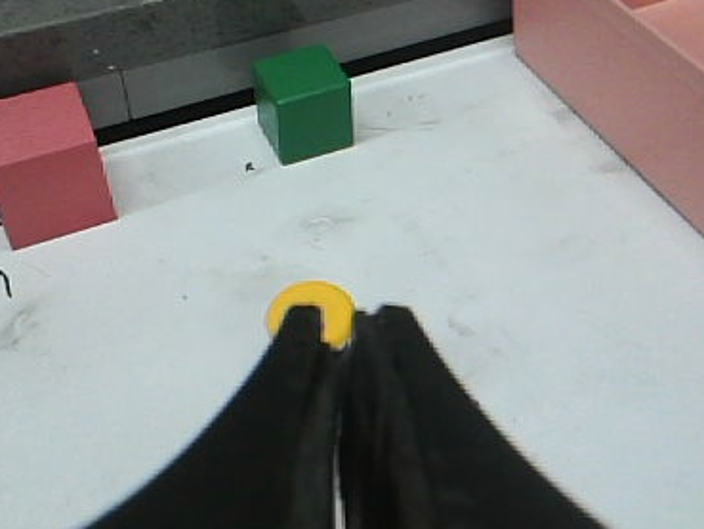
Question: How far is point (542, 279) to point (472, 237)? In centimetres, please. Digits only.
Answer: 4.8

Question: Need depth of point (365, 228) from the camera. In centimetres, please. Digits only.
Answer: 53.2

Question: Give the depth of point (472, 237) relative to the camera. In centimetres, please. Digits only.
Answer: 52.4

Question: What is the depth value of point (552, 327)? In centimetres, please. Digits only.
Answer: 47.9

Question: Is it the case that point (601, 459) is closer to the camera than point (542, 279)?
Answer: Yes.

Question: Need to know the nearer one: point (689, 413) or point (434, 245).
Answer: point (689, 413)

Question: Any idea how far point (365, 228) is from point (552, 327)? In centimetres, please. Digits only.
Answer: 12.0

